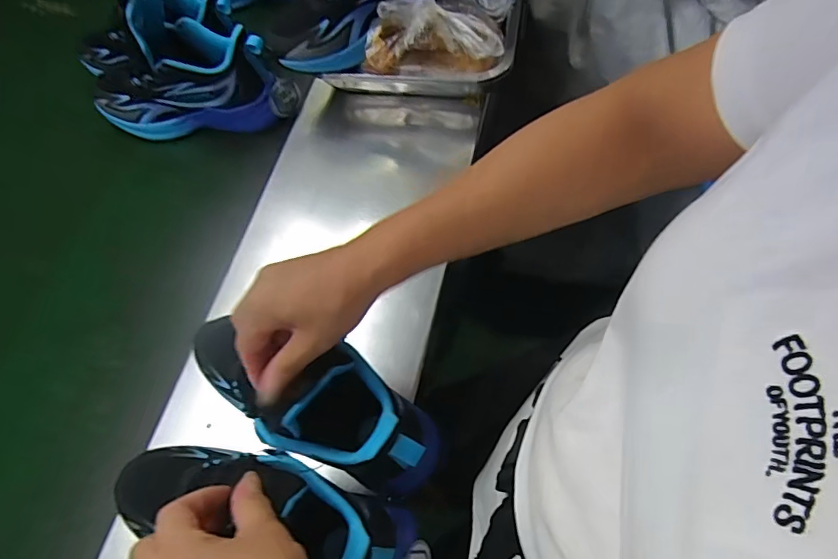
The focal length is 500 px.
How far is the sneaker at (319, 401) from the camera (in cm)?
40.9
